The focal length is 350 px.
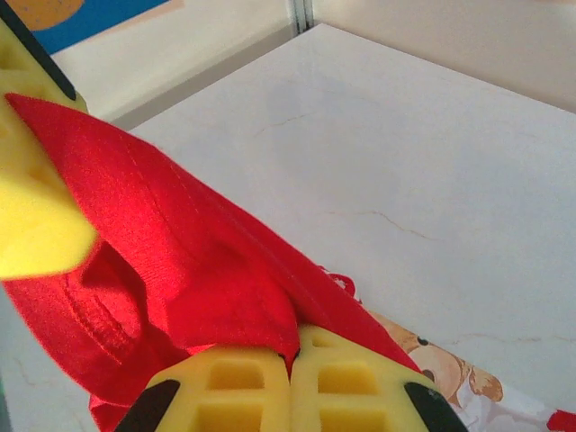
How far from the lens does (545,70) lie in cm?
45.4

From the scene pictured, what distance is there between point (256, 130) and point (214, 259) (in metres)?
0.476

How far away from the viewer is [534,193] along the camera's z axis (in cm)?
38.7

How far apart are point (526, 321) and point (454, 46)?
0.416 metres

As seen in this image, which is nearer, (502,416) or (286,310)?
(286,310)

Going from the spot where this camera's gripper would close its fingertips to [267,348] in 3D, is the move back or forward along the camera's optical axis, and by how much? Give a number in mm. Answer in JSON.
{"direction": "back", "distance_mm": 19}

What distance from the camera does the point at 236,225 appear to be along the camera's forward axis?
79 millimetres

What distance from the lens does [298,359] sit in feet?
0.235

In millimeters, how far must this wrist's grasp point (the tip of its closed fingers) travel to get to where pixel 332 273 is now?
277

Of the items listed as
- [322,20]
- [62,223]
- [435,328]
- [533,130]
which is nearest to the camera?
[62,223]

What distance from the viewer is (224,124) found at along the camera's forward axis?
1.815 feet

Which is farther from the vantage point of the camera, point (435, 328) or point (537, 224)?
point (537, 224)

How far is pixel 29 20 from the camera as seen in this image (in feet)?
1.551

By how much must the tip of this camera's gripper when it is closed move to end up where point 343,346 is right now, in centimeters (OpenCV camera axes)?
(1.1, -0.5, -1.7)

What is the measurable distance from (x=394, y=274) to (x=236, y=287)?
0.305 metres

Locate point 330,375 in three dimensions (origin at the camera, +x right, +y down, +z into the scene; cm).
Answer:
(0.9, 3.2, 7.1)

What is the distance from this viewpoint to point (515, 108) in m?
0.474

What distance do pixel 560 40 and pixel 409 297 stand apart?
369 mm

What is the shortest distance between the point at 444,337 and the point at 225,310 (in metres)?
0.295

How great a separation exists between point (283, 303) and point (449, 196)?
1.235 ft

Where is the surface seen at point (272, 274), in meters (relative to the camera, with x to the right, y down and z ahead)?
(-0.003, 0.013, 0.080)

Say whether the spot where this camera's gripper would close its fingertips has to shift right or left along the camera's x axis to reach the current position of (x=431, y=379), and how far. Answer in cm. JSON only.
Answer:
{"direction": "right", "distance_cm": 11.1}

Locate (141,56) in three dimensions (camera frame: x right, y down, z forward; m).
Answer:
(-0.243, -0.269, 0.590)

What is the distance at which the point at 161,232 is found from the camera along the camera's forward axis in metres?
0.069

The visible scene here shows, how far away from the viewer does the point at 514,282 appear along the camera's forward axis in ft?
1.086

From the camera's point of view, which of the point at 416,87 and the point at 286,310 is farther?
the point at 416,87

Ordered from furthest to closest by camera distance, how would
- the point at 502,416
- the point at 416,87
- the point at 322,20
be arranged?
the point at 322,20, the point at 416,87, the point at 502,416
